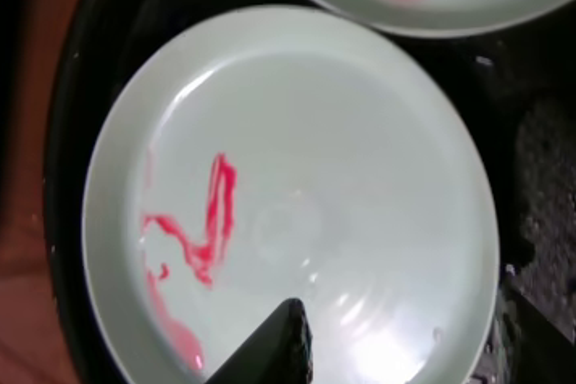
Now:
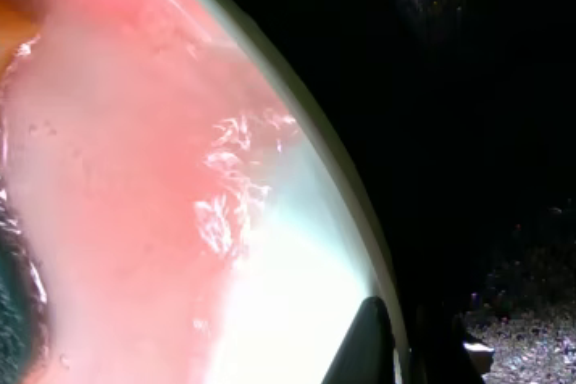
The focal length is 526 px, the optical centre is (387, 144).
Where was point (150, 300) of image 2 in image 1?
[329, 217]
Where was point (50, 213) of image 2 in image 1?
[288, 162]
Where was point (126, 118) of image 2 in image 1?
[353, 119]
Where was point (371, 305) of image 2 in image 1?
on the gripper
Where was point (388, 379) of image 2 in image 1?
on the gripper
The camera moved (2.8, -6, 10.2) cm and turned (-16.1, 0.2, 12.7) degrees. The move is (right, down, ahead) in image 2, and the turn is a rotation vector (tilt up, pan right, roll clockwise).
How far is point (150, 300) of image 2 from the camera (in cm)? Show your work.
Same point in image 1: (329, 217)
Lens distortion: small
Without the rotation = (329, 217) rotated by (16.1, -0.2, -12.7) degrees = (328, 81)
Parallax in y = 81 - 300 = -219 px
Pixels from centre = 81 - 144 = -63 px
Depth = (focal length * move down - pixels from centre * move ahead) / parallax = (526 * (-6) - (-63) * 10.2) / (-219) = (-3156 - (-642.6)) / (-219) = -2513.4 / (-219) = 11.5 cm
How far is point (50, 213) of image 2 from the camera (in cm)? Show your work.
Same point in image 1: (288, 162)
Lens distortion: small
Without the rotation = (288, 162) rotated by (16.1, -0.2, -12.7) degrees = (274, 35)
Parallax in x = 274 - 50 = 224 px
Pixels from centre = 274 - 387 = -113 px
Depth = (focal length * move right - pixels from centre * move ahead) / parallax = (526 * 2.8 - (-113) * 10.2) / 224 = (1472.8 - (-1152.6)) / 224 = 2625.4 / 224 = 11.7 cm
